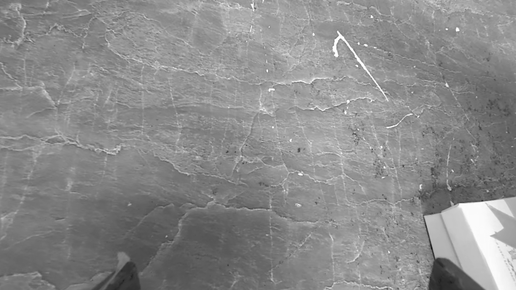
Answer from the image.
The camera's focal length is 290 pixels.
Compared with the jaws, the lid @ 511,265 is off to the right.
